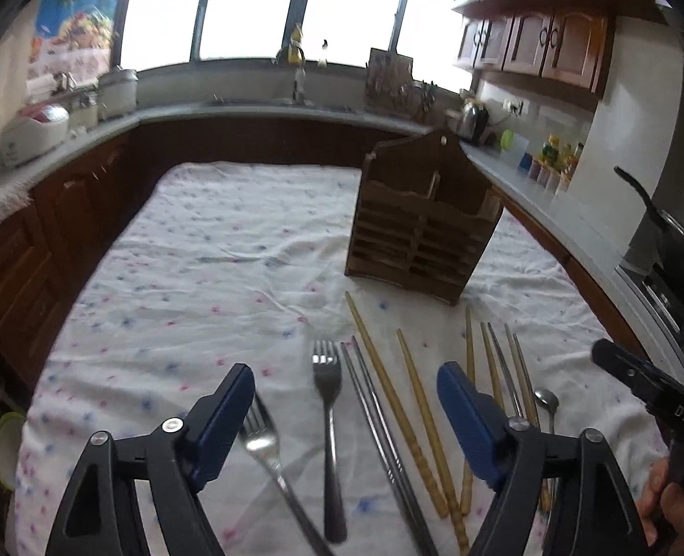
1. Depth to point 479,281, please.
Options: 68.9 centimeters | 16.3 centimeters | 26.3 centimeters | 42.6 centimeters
42.6 centimeters
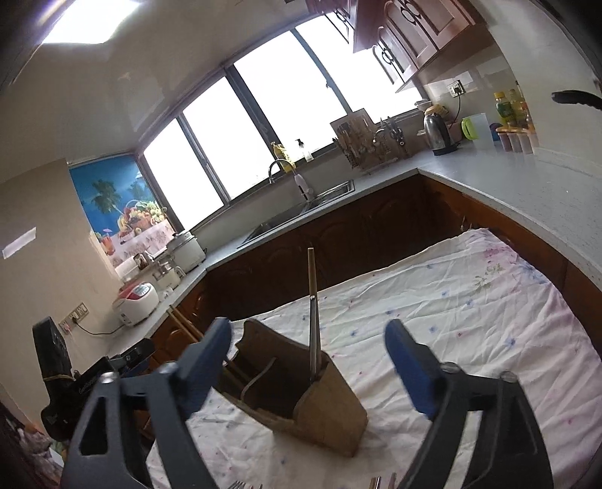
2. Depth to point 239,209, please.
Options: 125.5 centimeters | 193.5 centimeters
193.5 centimeters
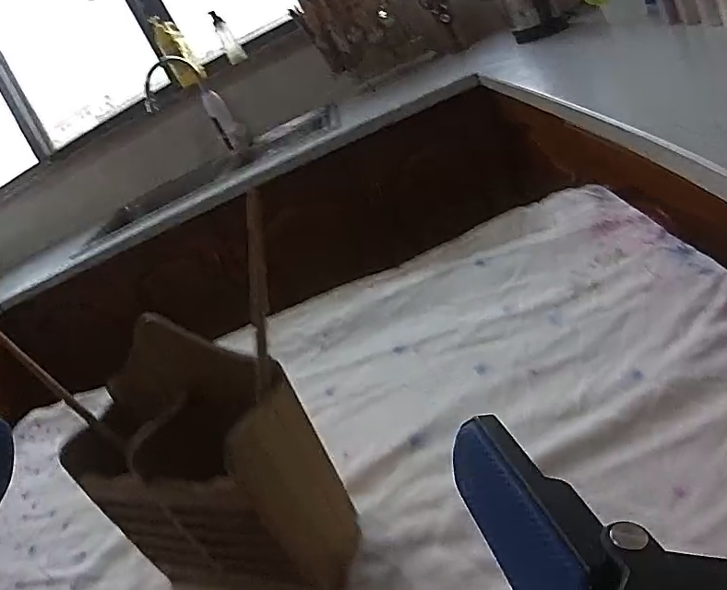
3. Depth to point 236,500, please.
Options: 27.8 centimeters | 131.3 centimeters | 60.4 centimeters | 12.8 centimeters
27.8 centimeters
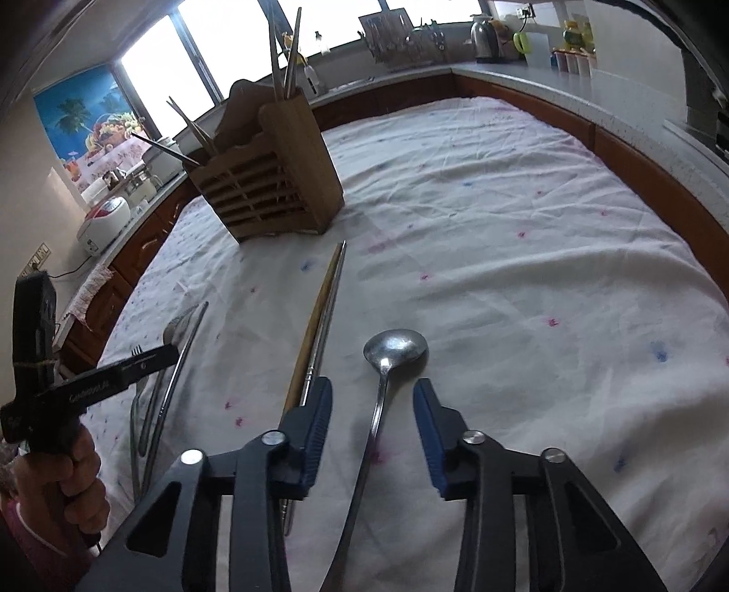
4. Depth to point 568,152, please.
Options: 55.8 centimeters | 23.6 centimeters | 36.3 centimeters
23.6 centimeters
